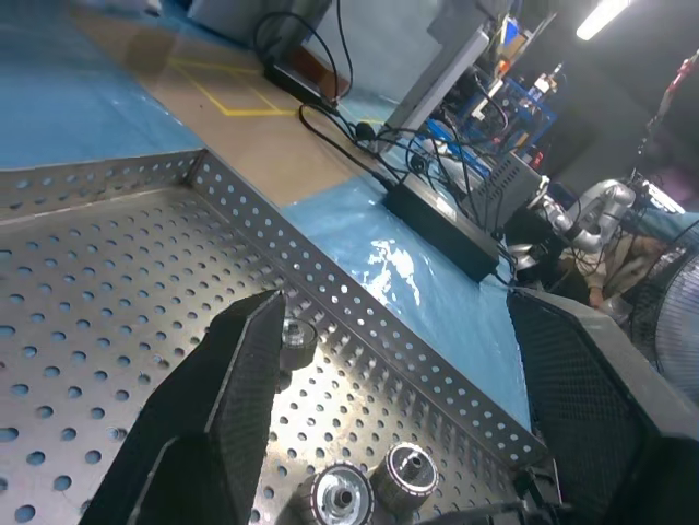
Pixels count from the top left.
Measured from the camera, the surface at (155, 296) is twenty-seven centimetres away.
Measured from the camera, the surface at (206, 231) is thirty-five centimetres away.
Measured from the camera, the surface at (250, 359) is eight centimetres away.
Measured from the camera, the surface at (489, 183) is one hundred two centimetres away.
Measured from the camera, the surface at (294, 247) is thirty-eight centimetres away.
